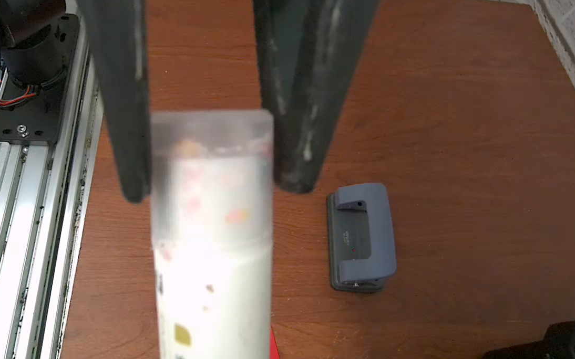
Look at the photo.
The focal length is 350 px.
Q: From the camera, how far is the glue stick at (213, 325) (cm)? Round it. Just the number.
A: 6
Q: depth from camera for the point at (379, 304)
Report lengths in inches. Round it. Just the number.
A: 16
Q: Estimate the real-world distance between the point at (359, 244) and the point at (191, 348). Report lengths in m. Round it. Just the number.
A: 0.36
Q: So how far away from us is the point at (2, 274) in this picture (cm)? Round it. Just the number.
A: 30
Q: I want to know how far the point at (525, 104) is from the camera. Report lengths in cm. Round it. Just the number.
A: 60
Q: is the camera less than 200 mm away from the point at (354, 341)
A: No
